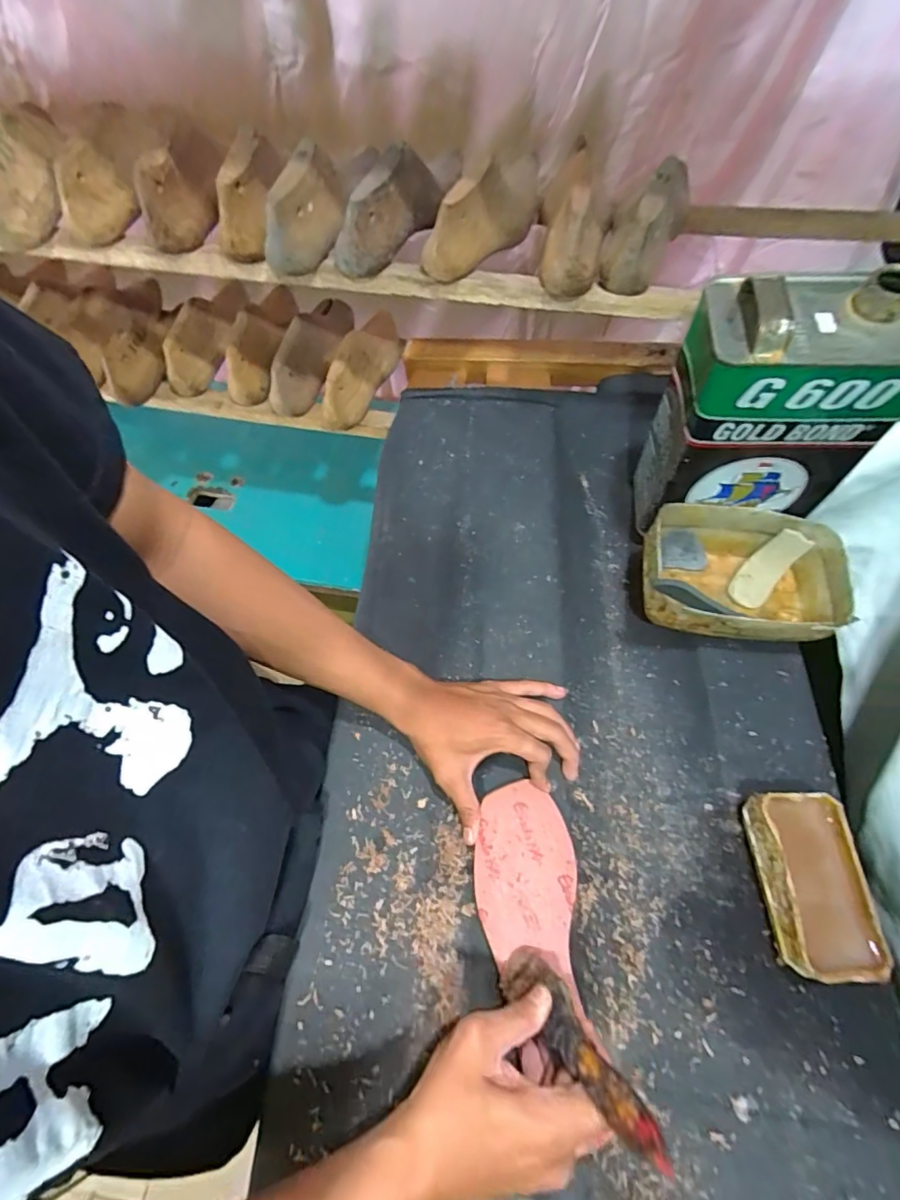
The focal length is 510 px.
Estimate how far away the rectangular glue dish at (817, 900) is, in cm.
40.9
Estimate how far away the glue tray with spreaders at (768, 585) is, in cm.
51.7
